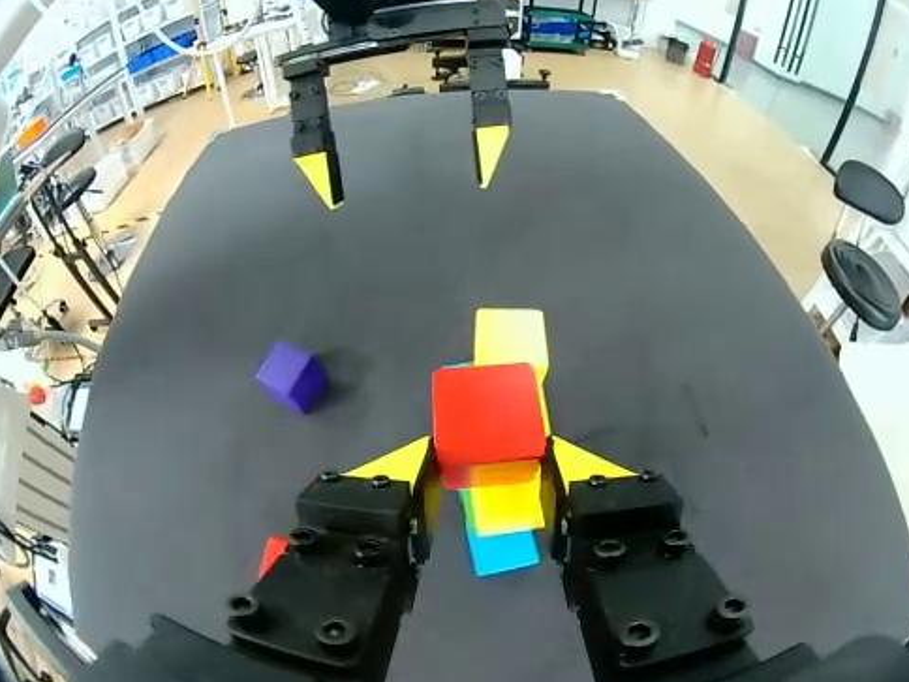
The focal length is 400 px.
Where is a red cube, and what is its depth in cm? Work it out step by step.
Location: (489, 423)
Edge pixels: (432, 427), (539, 408)
Span in pixels = √((539 - 432)² + (427 - 408)²) = 109 px
Real span ≈ 2.9 cm
Depth = focal length · real span / span in pixels = 400 · 2.9 / 109 = 10.6 cm
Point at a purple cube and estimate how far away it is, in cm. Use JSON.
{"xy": [293, 378], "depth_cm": 20.8}
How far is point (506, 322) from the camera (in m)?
0.172
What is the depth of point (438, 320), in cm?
28.1
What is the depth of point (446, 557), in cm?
17.8
